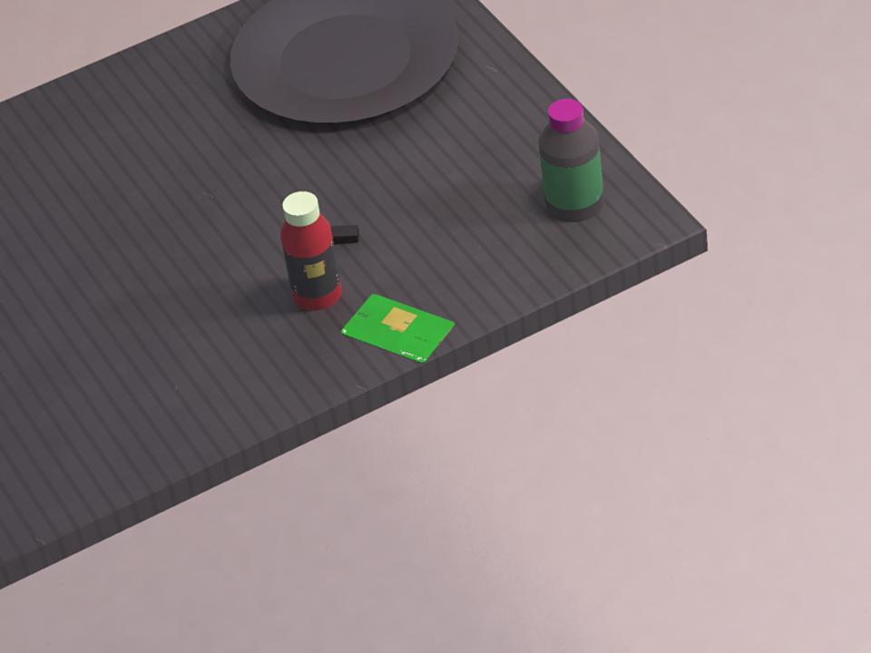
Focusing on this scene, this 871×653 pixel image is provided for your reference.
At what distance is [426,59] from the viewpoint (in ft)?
9.051

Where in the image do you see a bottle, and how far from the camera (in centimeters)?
(571,164), 254.2 centimeters

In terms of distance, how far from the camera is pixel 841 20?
4.190 m

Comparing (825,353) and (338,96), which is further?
(825,353)

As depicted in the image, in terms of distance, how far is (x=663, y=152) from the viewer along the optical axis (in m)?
4.027

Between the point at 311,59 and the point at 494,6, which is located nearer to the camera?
the point at 311,59

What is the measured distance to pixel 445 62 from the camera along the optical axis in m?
2.747

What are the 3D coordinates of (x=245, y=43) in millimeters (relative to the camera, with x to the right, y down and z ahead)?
(-183, -273, 2800)

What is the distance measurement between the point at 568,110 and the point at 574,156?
41 mm

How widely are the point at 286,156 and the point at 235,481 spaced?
1043 mm

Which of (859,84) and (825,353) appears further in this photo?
(859,84)

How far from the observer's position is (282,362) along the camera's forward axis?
2.504 metres

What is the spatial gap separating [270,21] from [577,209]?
42.3 centimetres

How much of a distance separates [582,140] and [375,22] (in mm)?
363

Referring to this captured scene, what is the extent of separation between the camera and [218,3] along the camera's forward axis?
14.356 feet

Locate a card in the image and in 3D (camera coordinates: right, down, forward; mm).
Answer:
(397, 328), at (-33, 2, 2517)

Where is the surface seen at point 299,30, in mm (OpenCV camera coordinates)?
(-132, -288, 2821)

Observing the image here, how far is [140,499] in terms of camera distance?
2.410 metres

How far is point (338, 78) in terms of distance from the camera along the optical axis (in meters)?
2.763
